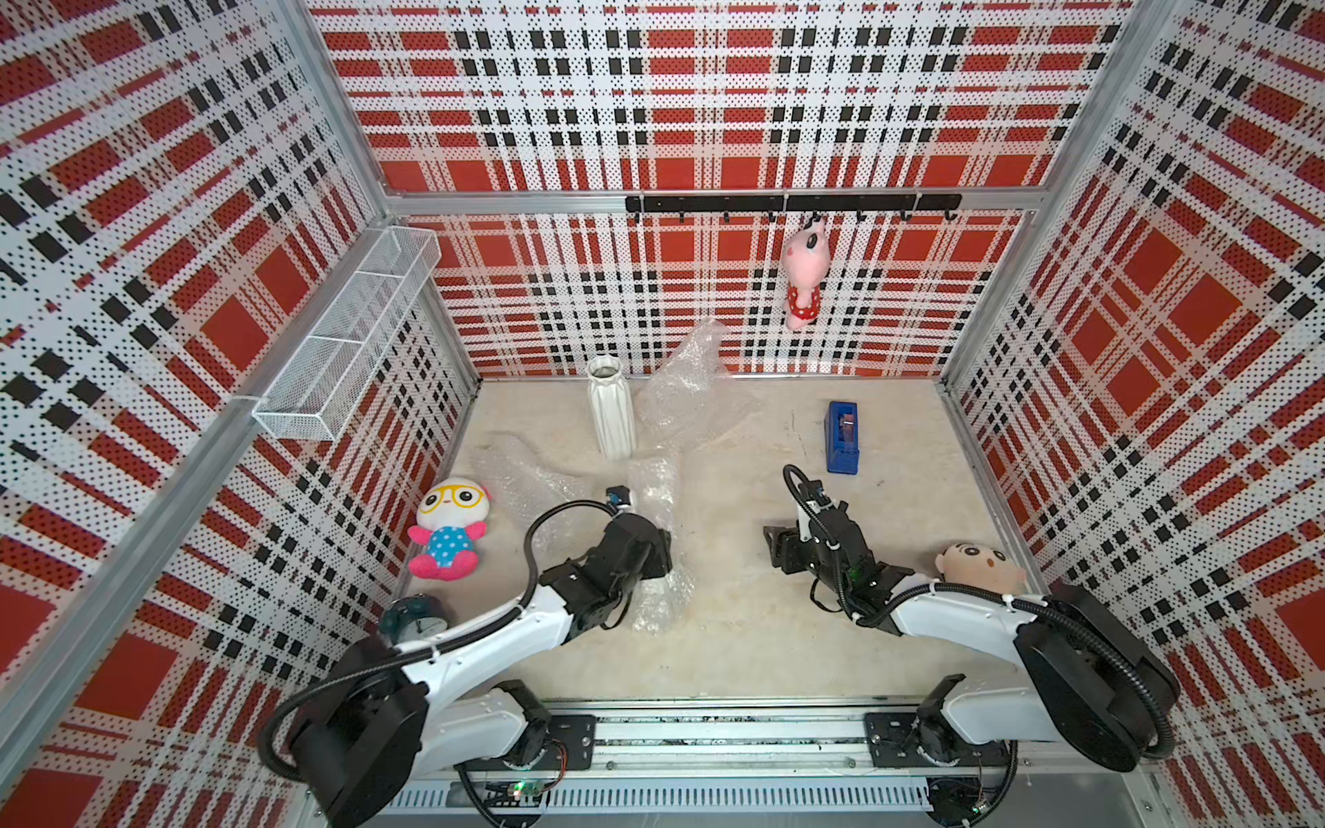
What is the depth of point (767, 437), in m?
1.128
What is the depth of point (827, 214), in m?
0.960
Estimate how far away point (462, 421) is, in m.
1.222
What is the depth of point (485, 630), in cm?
50.6
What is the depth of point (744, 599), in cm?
89.2
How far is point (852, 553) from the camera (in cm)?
67.6
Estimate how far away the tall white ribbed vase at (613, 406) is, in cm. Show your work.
Edges: (604, 354), (622, 459)
Real size ≈ 22.4 cm
Apparent size = √((622 − 604)² + (459 − 354)²) = 107 px
Focal length ≈ 510 px
Depth = focal length × real size ÷ apparent size = 510 × 22.4 ÷ 107 = 106.8 cm
